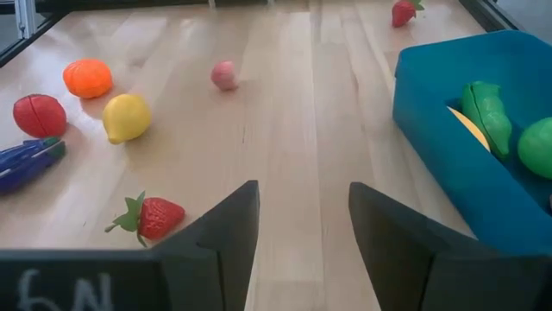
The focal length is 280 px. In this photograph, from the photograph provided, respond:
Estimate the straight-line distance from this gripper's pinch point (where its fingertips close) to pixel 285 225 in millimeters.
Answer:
121

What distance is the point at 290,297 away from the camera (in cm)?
18.9

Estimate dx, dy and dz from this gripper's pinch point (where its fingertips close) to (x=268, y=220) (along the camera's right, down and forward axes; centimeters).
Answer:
(-1.6, 3.5, 11.8)

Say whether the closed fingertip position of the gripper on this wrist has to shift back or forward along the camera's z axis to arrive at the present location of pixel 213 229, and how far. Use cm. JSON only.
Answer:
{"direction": "back", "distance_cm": 4.2}

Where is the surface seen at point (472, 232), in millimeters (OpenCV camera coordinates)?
(148, 59, 209)

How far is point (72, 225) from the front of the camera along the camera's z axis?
23.8cm

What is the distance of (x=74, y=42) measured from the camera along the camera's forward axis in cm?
46.5

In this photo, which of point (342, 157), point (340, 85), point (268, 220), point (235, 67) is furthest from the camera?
point (235, 67)

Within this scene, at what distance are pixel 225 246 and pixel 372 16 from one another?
1.565ft

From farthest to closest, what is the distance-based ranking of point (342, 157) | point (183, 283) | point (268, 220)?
point (342, 157), point (268, 220), point (183, 283)

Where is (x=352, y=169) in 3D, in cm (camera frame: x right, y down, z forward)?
(7.0, 1.4, 25.4)

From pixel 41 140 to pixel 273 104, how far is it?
0.783ft

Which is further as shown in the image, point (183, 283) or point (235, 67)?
point (235, 67)

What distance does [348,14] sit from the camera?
45.4 cm

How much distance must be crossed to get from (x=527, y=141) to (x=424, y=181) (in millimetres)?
85

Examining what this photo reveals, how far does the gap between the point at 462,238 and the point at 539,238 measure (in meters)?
0.141

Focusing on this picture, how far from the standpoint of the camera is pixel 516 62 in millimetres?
265

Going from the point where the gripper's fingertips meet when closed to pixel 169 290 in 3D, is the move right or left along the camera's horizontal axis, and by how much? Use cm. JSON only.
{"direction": "left", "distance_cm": 2.4}

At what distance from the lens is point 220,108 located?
324 mm

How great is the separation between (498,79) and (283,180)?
0.780 feet

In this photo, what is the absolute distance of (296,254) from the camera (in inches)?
8.18

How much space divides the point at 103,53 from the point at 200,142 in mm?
274

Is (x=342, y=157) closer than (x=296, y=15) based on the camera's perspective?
Yes

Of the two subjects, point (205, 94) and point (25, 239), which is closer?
point (25, 239)

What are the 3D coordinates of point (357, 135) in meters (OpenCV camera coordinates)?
(0.082, -0.019, 0.281)

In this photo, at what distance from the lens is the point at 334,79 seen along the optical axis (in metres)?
0.342

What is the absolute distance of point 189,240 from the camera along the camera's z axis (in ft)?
0.204
